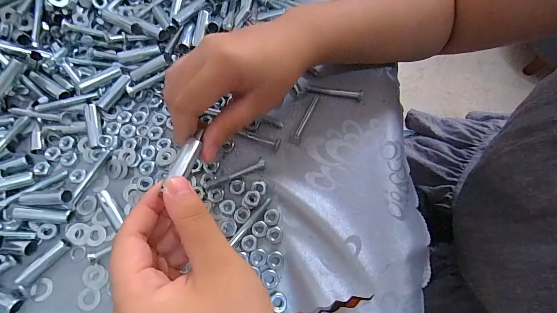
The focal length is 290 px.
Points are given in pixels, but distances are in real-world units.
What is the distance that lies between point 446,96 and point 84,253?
4.388 feet

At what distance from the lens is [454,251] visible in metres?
0.353

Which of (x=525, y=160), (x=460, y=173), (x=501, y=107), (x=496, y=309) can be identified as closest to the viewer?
(x=525, y=160)

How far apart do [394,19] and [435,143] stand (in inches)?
9.35

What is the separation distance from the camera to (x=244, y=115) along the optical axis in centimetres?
20.5

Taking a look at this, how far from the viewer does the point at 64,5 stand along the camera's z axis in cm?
27.7

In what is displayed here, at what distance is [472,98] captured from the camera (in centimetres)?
119.0

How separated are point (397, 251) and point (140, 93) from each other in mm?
273

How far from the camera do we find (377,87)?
29.7 centimetres

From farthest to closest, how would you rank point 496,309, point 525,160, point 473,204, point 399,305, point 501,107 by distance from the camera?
point 501,107
point 473,204
point 496,309
point 525,160
point 399,305

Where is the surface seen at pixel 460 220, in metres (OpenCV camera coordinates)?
(0.215, 0.076, 0.344)

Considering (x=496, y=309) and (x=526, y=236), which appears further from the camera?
(x=496, y=309)

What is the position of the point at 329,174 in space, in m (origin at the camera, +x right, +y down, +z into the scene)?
(0.046, 0.017, 0.262)

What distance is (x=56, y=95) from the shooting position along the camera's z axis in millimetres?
266

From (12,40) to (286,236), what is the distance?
0.985 feet

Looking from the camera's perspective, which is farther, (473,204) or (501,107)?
(501,107)

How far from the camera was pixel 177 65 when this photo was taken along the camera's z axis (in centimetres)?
21.0

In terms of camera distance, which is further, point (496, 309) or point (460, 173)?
point (460, 173)

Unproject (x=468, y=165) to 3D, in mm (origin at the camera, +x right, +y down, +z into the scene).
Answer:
(251, 12, 385)

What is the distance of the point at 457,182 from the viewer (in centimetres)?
37.6

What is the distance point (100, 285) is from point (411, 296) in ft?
0.798

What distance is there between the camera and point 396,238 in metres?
0.244
